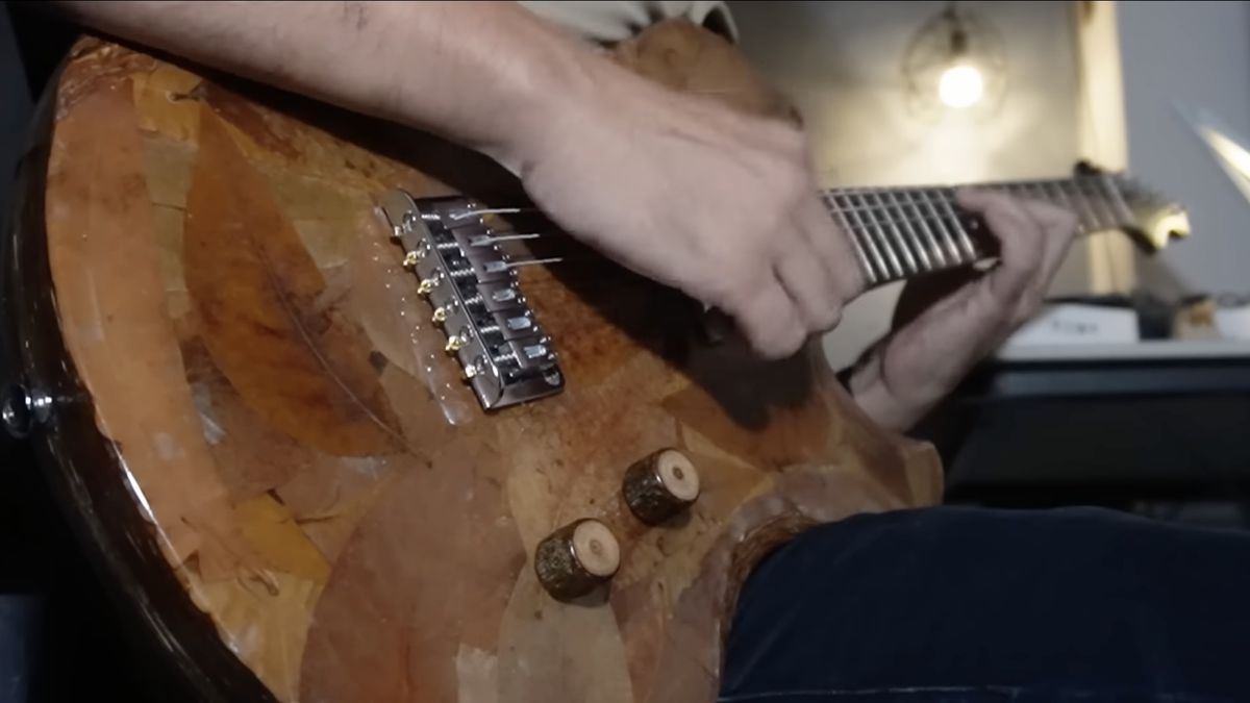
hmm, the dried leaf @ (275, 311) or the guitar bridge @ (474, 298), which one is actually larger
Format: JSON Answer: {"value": "dried leaf"}
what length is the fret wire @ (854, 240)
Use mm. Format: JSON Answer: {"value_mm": 45}
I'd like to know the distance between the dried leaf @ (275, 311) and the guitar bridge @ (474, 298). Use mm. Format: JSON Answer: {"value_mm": 82}
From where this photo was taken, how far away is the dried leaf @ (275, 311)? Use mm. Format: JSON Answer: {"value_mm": 698}
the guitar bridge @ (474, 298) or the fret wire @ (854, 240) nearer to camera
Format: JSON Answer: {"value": "guitar bridge"}
